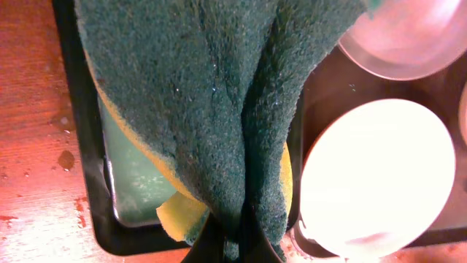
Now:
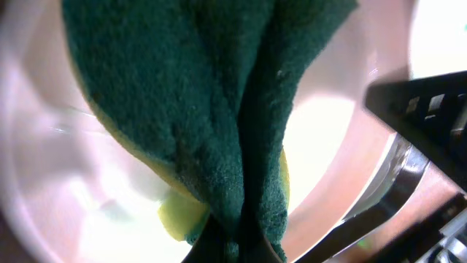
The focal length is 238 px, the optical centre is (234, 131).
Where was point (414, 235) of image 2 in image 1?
out of view
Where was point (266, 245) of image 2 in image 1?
on the gripper
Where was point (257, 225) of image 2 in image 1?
on the gripper
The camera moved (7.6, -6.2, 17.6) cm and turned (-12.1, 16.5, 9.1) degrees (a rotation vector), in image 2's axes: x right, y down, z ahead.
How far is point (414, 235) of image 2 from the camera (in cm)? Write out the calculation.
Same point in image 1: out of view, so can't triangulate
Depth: about 31.7 cm
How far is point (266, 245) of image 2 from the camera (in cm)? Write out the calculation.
Same point in image 1: it moves with the camera, so can't triangulate
Depth: about 6.2 cm
